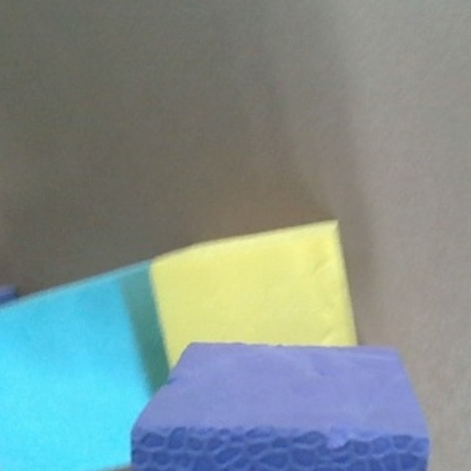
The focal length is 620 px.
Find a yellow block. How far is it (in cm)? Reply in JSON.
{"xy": [273, 288], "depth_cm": 19.4}
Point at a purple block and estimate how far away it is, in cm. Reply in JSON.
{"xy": [280, 457], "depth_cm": 12.0}
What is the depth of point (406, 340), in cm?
25.2
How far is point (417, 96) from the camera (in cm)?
24.0
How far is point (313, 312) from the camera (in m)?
0.19
